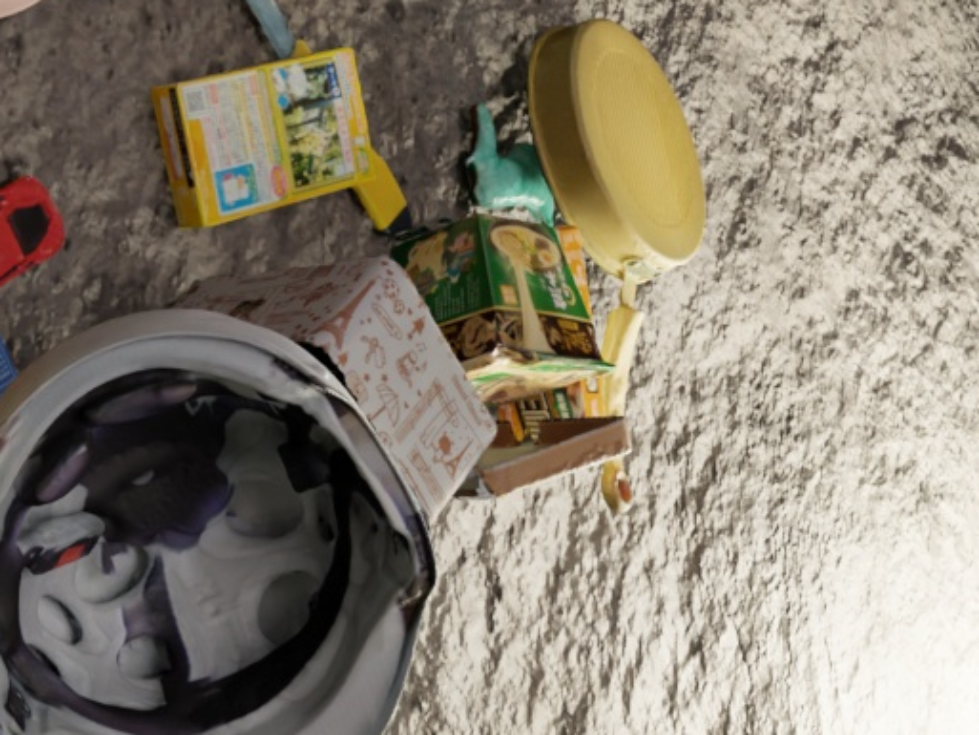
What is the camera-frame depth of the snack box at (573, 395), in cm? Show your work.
Edges: (577, 230), (513, 443)
Real span across the line of sight ≈ 15.3 cm
Span in pixels = √((577 - 513)² + (443 - 230)²) = 222 px
Focal length ≈ 1750 px
Distance = focal length · real span / span in pixels = 1750 · 15.3 / 222 = 120.6 cm
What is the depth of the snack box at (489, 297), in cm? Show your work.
Edges: (468, 215), (564, 388)
Real span across the line of sight ≈ 12.9 cm
Span in pixels = √((564 - 468)² + (388 - 215)²) = 198 px
Distance = focal length · real span / span in pixels = 1750 · 12.9 / 198 = 114.0 cm
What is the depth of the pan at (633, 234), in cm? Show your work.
Edges: (537, 38), (624, 412)
Real span across the line of sight ≈ 27.6 cm
Span in pixels = √((624 - 537)² + (412 - 38)²) = 384 px
Distance = focal length · real span / span in pixels = 1750 · 27.6 / 384 = 125.8 cm
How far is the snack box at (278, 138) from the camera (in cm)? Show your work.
Edges: (165, 162), (387, 162)
Real span across the line of sight ≈ 13.5 cm
Span in pixels = 387 - 165 = 222 px
Distance = focal length · real span / span in pixels = 1750 · 13.5 / 222 = 106.4 cm
